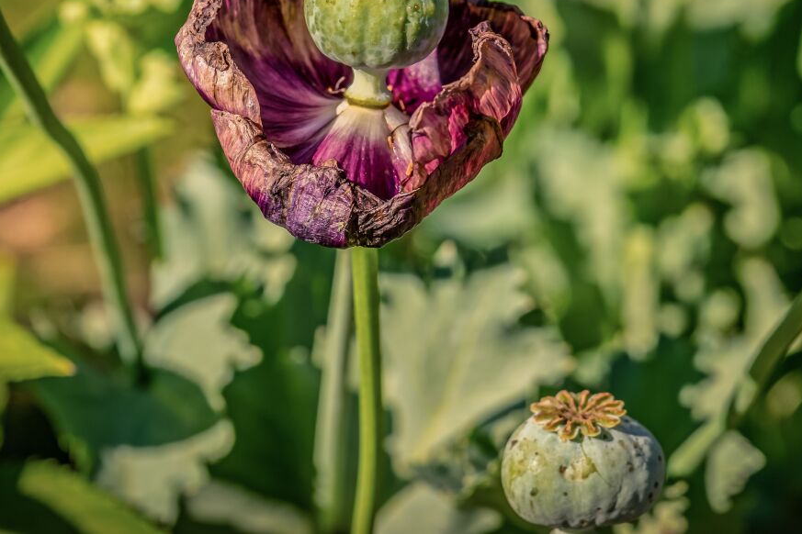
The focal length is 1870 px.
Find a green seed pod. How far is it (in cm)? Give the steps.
Pixel: (581, 463)
Edge pixels: (502, 463), (663, 463)
Apparent size = 663 − 502 = 161 px
True size ≈ 3.2 cm
Depth = focal length × true size ÷ apparent size = 1870 × 3.2 ÷ 161 = 37.2 cm
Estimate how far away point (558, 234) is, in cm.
62.9
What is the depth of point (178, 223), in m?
0.578
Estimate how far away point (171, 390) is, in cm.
51.6
